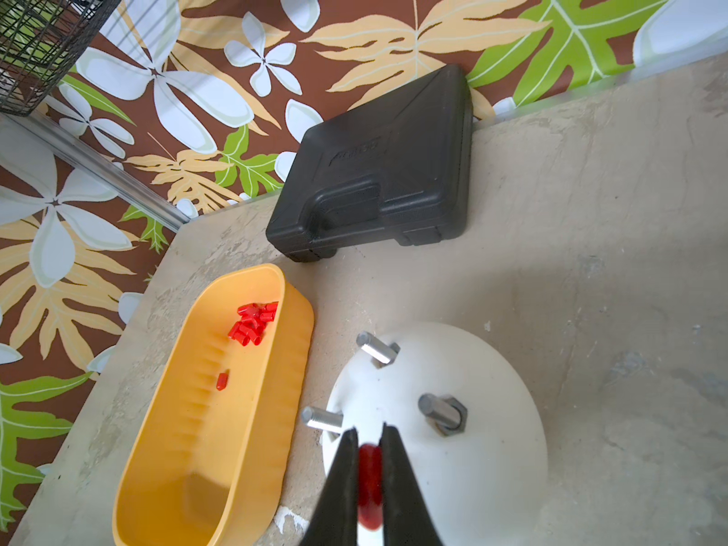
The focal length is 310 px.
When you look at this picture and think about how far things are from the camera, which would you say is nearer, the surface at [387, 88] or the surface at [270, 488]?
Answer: It's the surface at [270, 488].
